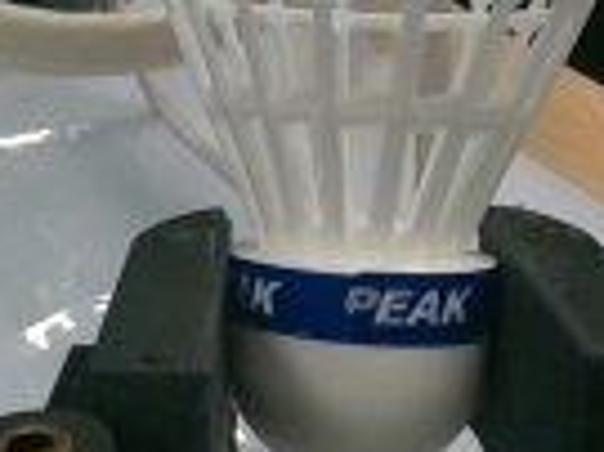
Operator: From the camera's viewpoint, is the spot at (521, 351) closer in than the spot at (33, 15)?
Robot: Yes
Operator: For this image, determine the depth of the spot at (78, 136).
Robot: 18.6 inches
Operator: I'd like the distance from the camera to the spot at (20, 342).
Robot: 15.0 inches
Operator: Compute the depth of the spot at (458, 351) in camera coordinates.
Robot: 3.8 inches
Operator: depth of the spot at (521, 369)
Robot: 3.6 inches
